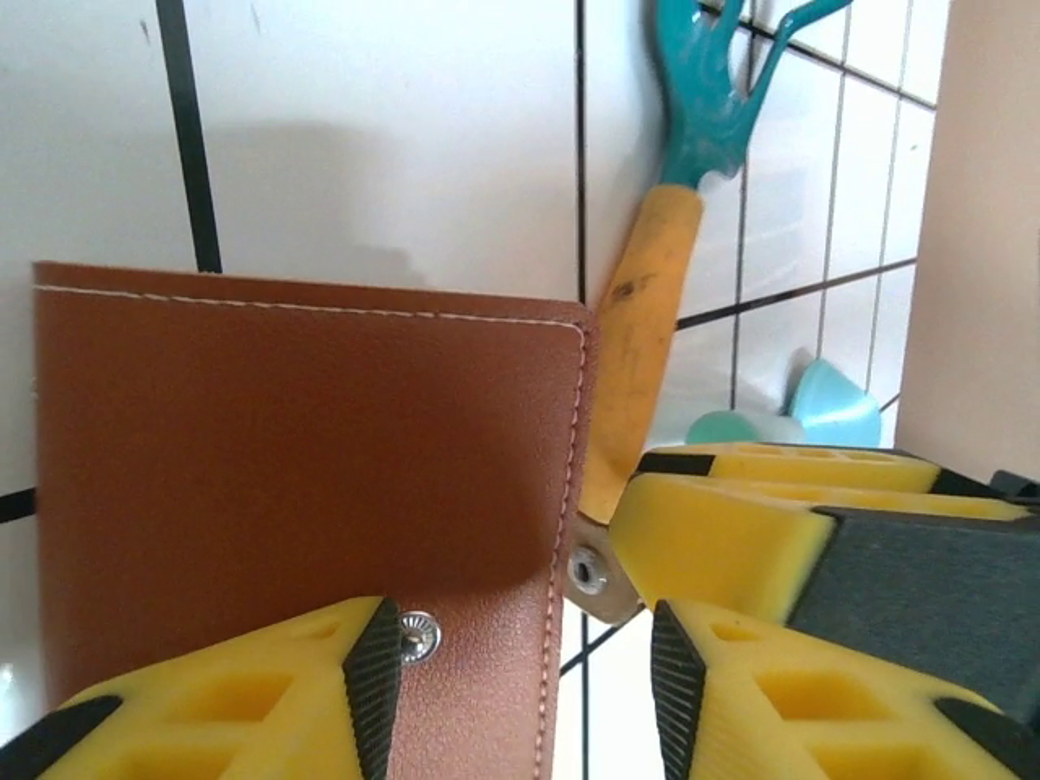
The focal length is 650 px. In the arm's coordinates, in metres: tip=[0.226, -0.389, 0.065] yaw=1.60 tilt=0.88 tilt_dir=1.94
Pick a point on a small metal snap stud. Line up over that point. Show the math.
Small metal snap stud: pixel (420, 632)
Going straight down, the gripper lands at: (473, 602)
Error right in the picture ≈ -0.006 m
Error up in the picture ≈ -0.005 m
Picture right, in the arm's axes = (cos(yaw), sin(yaw)) = (cos(1.60), sin(1.60)) = (-0.029, 1.000)
Picture up, in the arm's axes = (-sin(yaw), cos(yaw)) = (-1.000, -0.029)
Move = error right * picture right + error up * picture up = -0.006 * (-0.029, 1.000) + (-0.005) * (-1.000, -0.029) = (0.005, -0.006) m
Goal = tip + move = (0.226, -0.389) + (0.005, -0.006) = (0.231, -0.395) m
Distance to move = sqrt(0.005^2 + (-0.006)^2) = 0.008 m
Lined up before the move (within 0.02 m)? 0.008 < 0.02, so yes
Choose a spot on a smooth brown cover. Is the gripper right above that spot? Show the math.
Smooth brown cover: pixel (268, 450)
Going straight down, the gripper lands at: (473, 602)
Error right in the picture ≈ -0.023 m
Error up in the picture ≈ 0.027 m
Picture right, in the arm's axes = (cos(yaw), sin(yaw)) = (cos(1.60), sin(1.60)) = (-0.029, 1.000)
Picture up, in the arm's axes = (-sin(yaw), cos(yaw)) = (-1.000, -0.029)
Move = error right * picture right + error up * picture up = -0.023 * (-0.029, 1.000) + 0.027 * (-1.000, -0.029) = (-0.026, -0.024) m
Goal = tip + move = (0.226, -0.389) + (-0.026, -0.024) = (0.200, -0.413) m
Distance to move = sqrt((-0.026)^2 + (-0.024)^2) = 0.035 m
Lined up (within 0.02 m)? 0.035 >= 0.02, so no
